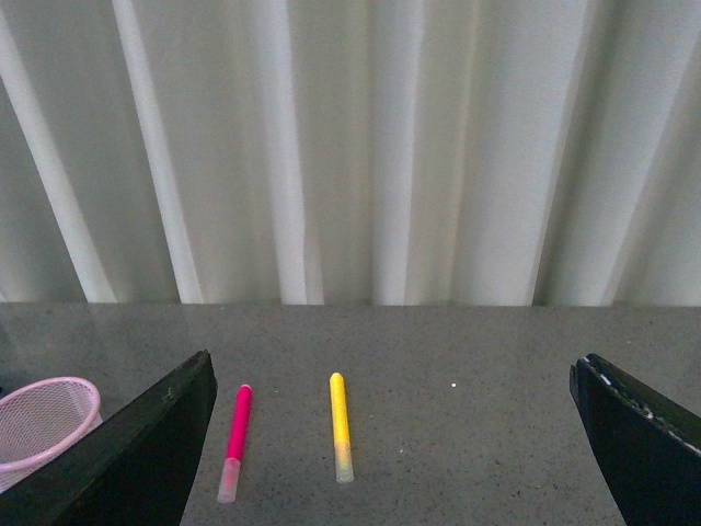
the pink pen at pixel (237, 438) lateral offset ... Left: 0.12 metres.
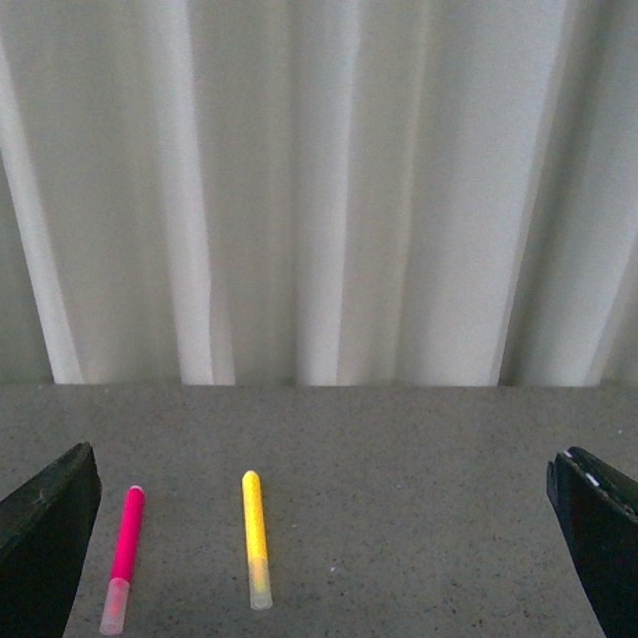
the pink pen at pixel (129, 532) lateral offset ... Left: 0.12 metres.
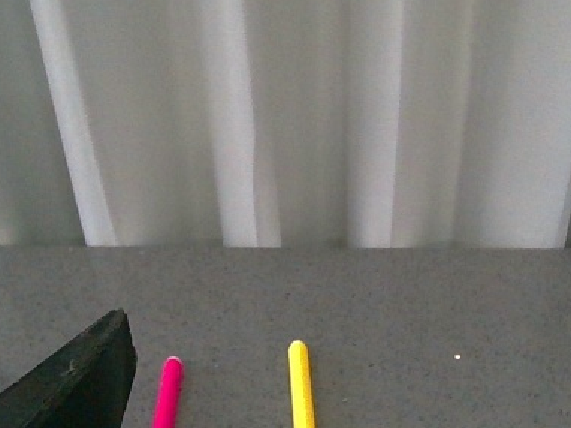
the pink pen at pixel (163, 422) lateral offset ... Left: 0.12 metres.
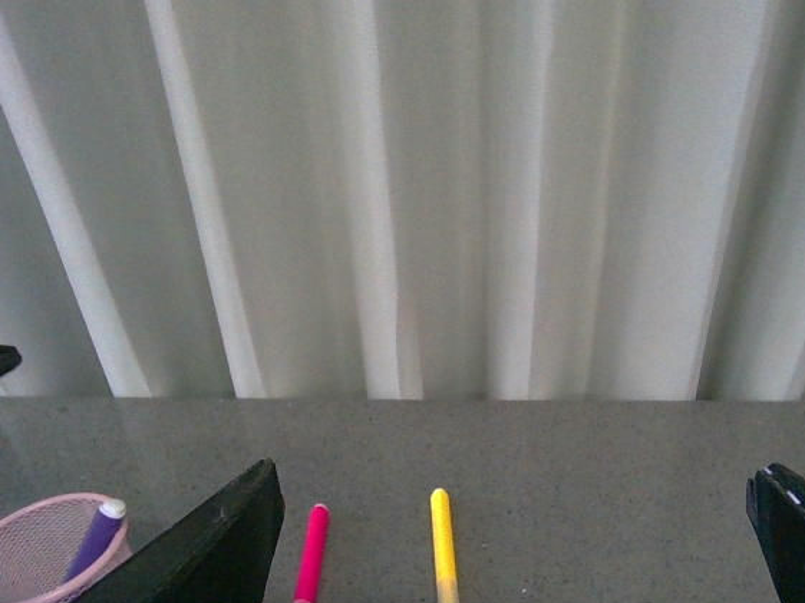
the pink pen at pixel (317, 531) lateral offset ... Left: 0.12 metres.
